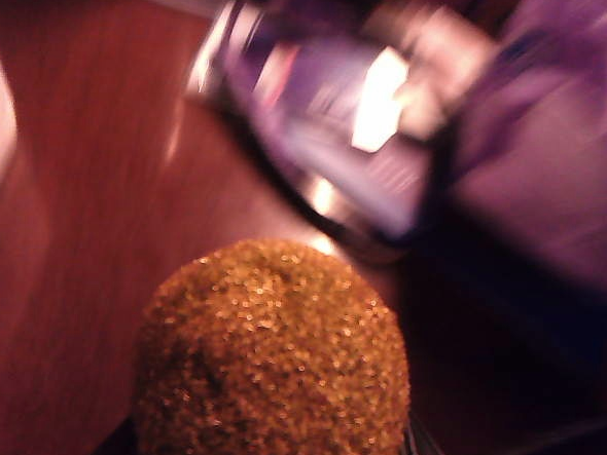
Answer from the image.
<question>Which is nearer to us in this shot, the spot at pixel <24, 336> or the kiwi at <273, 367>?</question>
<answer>That's the kiwi at <273, 367>.</answer>
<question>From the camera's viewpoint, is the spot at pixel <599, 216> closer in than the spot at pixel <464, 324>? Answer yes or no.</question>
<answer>yes</answer>
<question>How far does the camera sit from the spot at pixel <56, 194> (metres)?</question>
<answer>Estimated at 0.196 meters.</answer>
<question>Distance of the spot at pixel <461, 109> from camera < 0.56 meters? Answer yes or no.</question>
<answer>yes</answer>
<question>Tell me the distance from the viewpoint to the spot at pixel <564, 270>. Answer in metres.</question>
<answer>It's 0.210 meters away.</answer>
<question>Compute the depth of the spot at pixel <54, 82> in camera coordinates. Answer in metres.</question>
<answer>Around 0.220 meters.</answer>
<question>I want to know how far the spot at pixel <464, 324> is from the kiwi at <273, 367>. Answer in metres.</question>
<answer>approx 0.164 meters</answer>
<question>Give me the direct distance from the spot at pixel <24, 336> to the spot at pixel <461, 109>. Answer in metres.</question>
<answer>The distance is about 0.213 meters.</answer>
